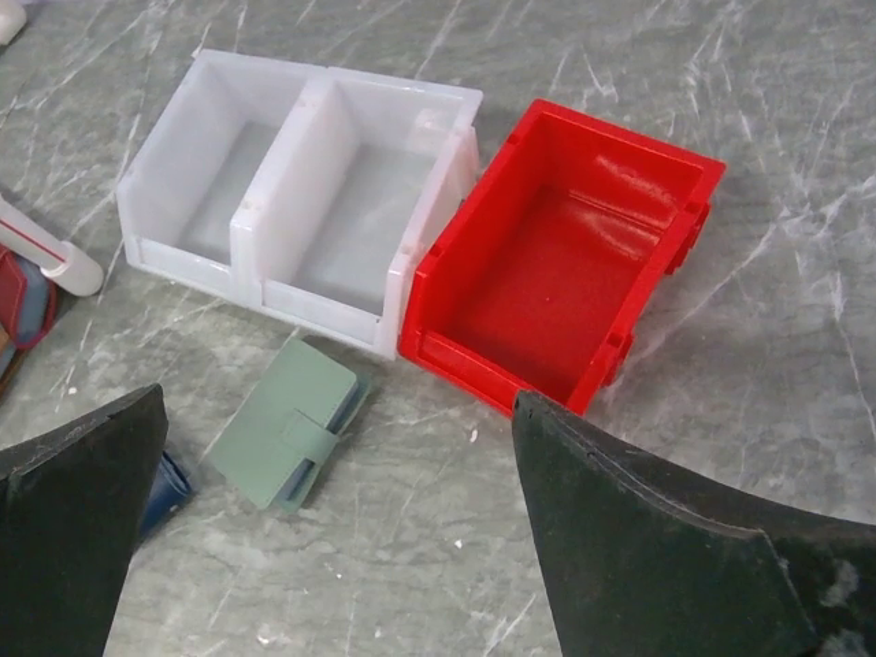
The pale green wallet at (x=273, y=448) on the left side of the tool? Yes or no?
Yes
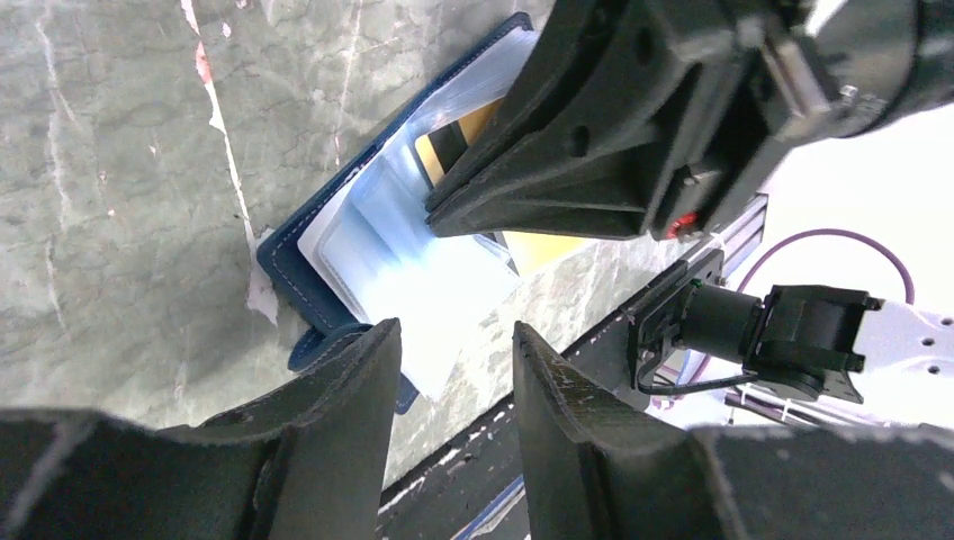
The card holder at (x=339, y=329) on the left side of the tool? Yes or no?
Yes
